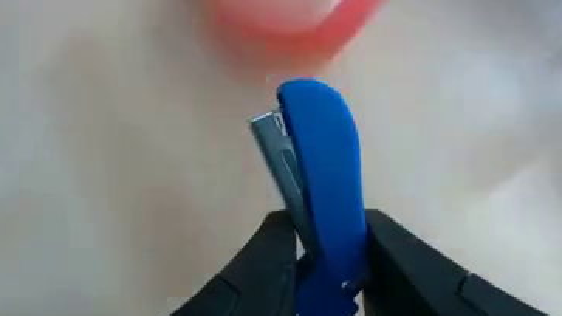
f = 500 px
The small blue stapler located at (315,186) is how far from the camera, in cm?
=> 9.4 cm
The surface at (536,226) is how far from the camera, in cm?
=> 19.0 cm
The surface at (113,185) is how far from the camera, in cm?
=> 15.5 cm
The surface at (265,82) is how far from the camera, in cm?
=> 17.7 cm
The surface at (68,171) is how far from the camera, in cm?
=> 15.2 cm
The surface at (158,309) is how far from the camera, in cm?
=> 14.9 cm
